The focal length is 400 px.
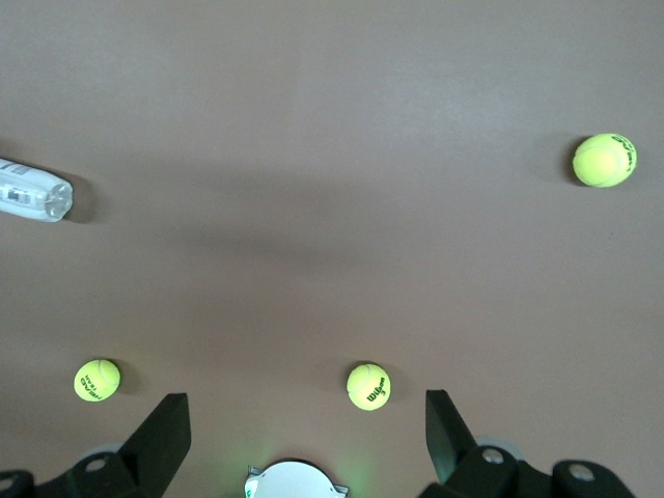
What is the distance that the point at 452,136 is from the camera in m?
0.55

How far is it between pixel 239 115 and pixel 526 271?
0.48m

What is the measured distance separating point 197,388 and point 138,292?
199mm

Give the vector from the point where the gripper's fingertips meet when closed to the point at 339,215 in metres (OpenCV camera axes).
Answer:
(0.019, -0.112, 0.434)

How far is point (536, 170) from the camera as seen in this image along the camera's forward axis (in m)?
0.55

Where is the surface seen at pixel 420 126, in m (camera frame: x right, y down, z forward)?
(0.119, -0.172, 0.552)

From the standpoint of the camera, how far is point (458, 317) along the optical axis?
2.036ft

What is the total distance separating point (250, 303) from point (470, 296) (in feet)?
1.14

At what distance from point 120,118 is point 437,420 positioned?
0.63m

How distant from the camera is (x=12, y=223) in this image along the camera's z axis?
0.66 meters

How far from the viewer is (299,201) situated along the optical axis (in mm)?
599

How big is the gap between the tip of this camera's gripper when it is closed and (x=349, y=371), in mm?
523

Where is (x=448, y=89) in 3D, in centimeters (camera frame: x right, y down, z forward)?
(15.3, -21.6, 53.6)

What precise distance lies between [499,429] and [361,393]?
0.841 feet

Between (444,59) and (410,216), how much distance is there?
214 millimetres

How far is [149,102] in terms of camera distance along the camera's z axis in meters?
0.58

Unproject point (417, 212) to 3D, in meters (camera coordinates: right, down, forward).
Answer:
(0.121, -0.056, 0.585)

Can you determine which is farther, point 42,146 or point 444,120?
point 42,146

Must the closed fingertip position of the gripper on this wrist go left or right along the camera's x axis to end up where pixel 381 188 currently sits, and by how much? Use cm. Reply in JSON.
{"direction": "right", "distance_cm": 7.9}

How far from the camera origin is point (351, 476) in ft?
2.37

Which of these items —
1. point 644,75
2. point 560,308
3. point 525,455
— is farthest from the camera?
point 525,455

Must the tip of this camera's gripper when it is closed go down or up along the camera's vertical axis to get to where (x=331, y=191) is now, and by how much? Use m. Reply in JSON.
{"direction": "up", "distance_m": 0.147}

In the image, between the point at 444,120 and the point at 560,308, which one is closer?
the point at 444,120

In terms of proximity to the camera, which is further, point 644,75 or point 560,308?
point 560,308

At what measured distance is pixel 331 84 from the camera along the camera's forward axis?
55.0cm

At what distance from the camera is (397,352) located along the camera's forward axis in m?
0.65

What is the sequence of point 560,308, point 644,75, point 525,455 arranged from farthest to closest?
point 525,455 > point 560,308 > point 644,75
